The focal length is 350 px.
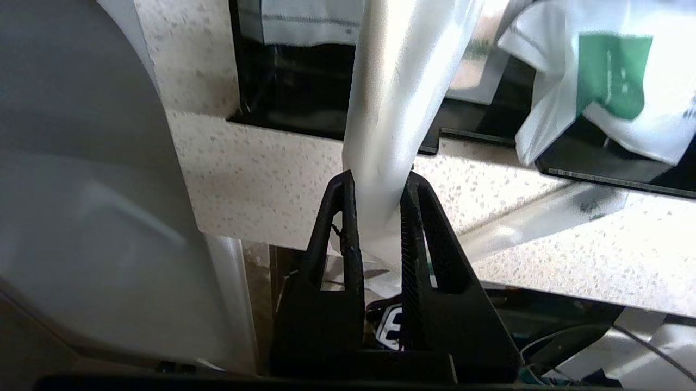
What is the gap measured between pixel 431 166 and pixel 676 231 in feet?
0.577

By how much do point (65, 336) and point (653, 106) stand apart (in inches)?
54.35

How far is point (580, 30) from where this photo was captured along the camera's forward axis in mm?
114

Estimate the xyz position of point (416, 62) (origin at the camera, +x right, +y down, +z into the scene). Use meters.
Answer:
(0.020, -0.040, 0.103)

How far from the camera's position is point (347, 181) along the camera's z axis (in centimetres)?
12.6

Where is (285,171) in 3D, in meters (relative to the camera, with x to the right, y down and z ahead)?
(-0.039, -0.019, 0.234)

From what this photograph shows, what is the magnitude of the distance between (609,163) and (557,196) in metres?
0.074

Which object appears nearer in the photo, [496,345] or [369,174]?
[496,345]

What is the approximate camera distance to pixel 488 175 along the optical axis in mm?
219

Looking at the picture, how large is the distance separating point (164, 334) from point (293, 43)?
106.0cm

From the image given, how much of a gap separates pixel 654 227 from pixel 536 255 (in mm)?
74

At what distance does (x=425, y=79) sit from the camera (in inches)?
4.17

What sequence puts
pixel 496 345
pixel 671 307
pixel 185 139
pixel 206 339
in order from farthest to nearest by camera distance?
1. pixel 206 339
2. pixel 671 307
3. pixel 185 139
4. pixel 496 345

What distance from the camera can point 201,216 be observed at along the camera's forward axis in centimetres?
27.7

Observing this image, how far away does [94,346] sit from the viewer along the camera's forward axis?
108.4 cm

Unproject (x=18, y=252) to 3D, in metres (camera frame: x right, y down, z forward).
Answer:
(-0.684, 0.111, 0.755)

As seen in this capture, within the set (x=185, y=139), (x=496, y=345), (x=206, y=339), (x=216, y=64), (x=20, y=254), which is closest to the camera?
(x=496, y=345)

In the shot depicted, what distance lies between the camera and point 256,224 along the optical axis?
278 millimetres

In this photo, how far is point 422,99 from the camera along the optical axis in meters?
0.110

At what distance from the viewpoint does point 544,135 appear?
13.2cm

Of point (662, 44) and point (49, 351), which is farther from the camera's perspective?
point (49, 351)

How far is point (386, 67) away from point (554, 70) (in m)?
0.061

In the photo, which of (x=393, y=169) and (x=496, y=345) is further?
(x=393, y=169)
